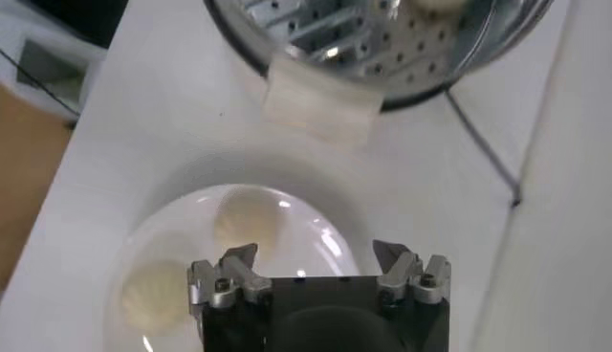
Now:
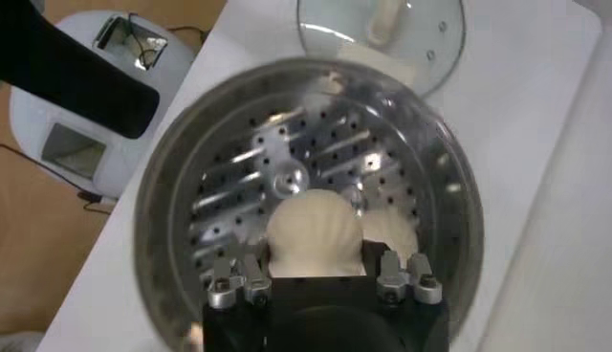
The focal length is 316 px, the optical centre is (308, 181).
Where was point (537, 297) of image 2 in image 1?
[583, 103]
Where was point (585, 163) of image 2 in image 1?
out of view
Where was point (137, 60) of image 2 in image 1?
out of view
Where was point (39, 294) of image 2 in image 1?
hidden
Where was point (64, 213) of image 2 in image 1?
[51, 156]
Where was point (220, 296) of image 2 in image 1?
on the gripper
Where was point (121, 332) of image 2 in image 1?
[144, 164]
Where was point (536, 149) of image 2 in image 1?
out of view
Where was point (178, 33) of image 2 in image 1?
out of view
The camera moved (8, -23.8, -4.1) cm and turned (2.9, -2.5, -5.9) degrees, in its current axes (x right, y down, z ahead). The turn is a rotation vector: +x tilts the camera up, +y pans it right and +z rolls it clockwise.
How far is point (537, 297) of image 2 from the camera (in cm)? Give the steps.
In image 1: (583, 103)
Lens distortion: small
Without the rotation = (583, 103) rotated by (-2.9, 2.5, 5.9) degrees = (612, 147)
Shift in y = 147 - 297 = -150 px
Pixels from centre = 147 - 181 = -34 px
Depth = (focal length * move down - pixels from centre * move ahead) / shift = (316 * (-23.8) - (-34) * (-4.1)) / (-150) = (-7520.8 - 139.4) / (-150) = -7660.2 / (-150) = 51.1 cm
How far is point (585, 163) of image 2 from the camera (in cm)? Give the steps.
In image 1: out of view, so can't triangulate
Estimated depth: about 53.2 cm
